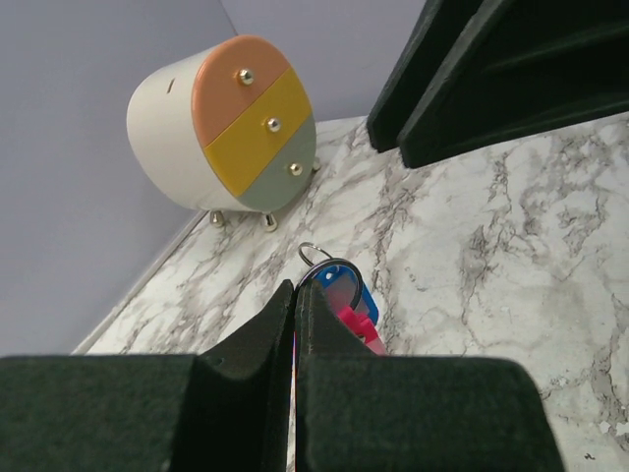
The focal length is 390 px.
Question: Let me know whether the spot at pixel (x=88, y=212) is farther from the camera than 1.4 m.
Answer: no

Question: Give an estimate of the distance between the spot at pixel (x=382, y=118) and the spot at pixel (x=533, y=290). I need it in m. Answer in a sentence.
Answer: The vector from the spot at pixel (x=382, y=118) to the spot at pixel (x=533, y=290) has a length of 0.296 m.

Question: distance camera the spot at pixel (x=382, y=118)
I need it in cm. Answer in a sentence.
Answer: Seen from the camera, the spot at pixel (x=382, y=118) lies at a depth of 15.1 cm.

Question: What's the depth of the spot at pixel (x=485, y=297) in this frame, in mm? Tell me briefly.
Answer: The spot at pixel (x=485, y=297) sits 380 mm from the camera.

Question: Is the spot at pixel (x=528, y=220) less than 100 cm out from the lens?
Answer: yes

